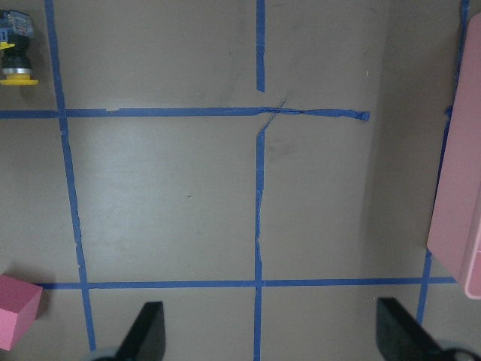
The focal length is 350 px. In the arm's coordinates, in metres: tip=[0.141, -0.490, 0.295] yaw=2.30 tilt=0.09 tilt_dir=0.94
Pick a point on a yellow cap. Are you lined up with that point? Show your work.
Yellow cap: at (13, 79)
Going straight down, the gripper lands at: (248, 181)
Offset right in the picture ≈ -0.262 m
Offset up in the picture ≈ 0.132 m
Picture right, in the arm's axes = (cos(yaw), sin(yaw)) = (cos(2.30), sin(2.30)) = (-0.666, 0.746)
Picture up, in the arm's axes = (-sin(yaw), cos(yaw)) = (-0.746, -0.666)
Move = offset right * picture right + offset up * picture up = -0.262 * (-0.666, 0.746) + 0.132 * (-0.746, -0.666) = (0.076, -0.283) m
Target = tip + move = (0.141, -0.490) + (0.076, -0.283) = (0.217, -0.773) m
Distance to move = sqrt(0.076^2 + (-0.283)^2) = 0.293 m
Lined up (within 0.02 m)? 0.293 >= 0.02, so no
